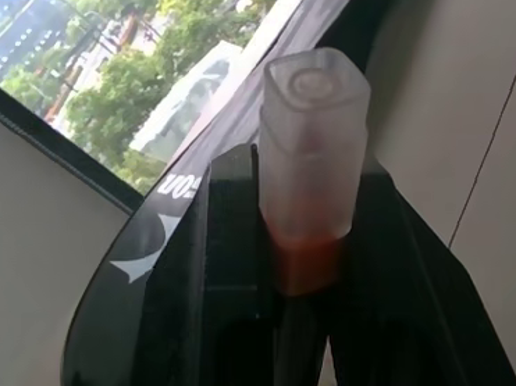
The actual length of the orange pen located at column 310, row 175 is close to 3 cm.
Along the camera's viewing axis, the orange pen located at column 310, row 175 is 6 cm out.
